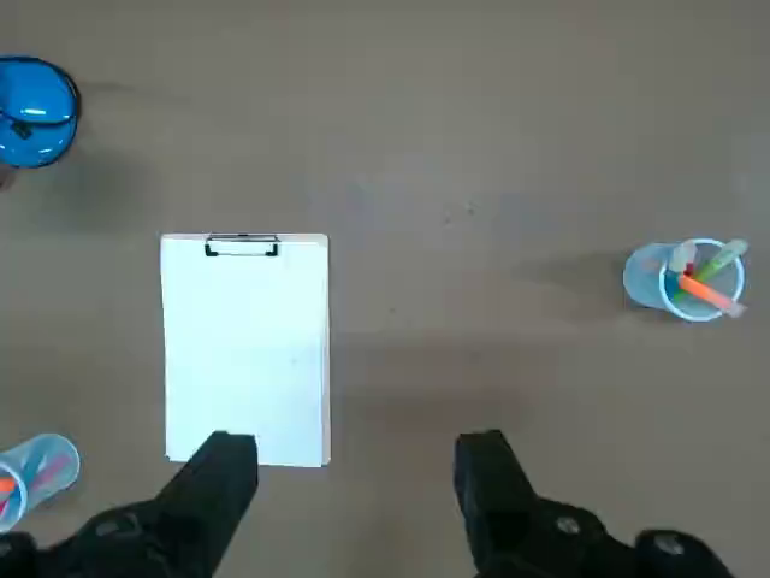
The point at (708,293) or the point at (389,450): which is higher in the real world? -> The point at (708,293)
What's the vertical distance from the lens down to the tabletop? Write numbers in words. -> Sixty-one centimetres
